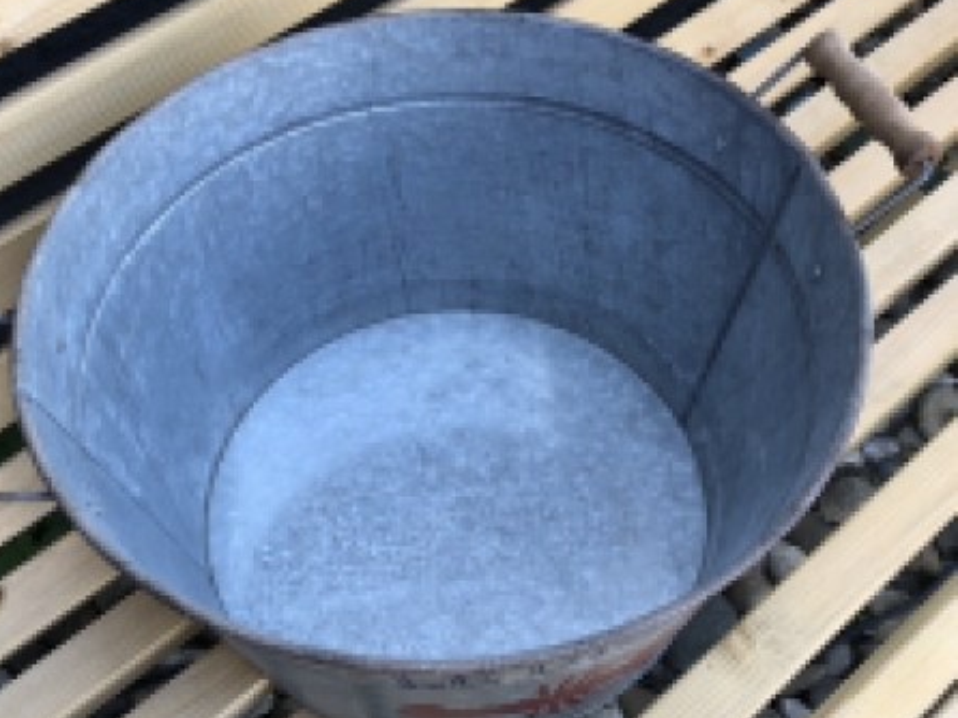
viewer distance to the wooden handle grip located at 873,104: 85.1 cm
